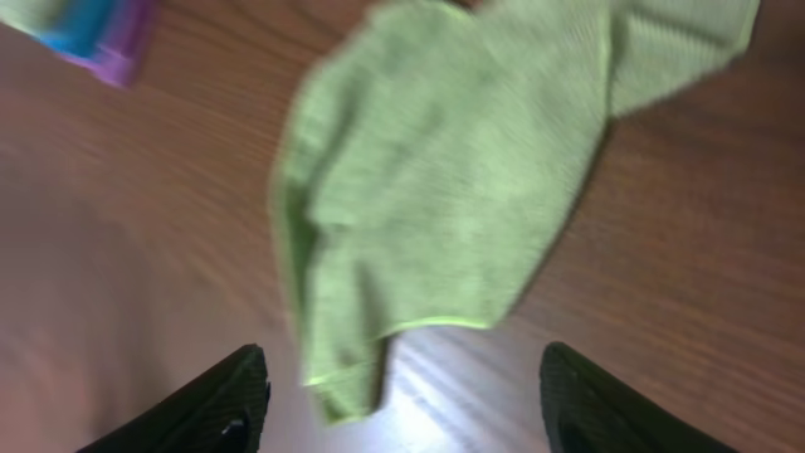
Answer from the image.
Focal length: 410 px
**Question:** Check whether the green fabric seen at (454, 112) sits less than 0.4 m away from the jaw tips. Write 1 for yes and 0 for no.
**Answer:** 1

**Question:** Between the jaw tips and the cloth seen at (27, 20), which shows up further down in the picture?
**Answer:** the jaw tips

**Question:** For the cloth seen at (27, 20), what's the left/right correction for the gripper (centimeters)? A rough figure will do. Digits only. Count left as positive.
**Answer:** 30

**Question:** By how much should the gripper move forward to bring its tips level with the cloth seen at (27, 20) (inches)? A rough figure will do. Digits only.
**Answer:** 11

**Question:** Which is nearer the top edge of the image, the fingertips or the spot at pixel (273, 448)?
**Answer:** the fingertips

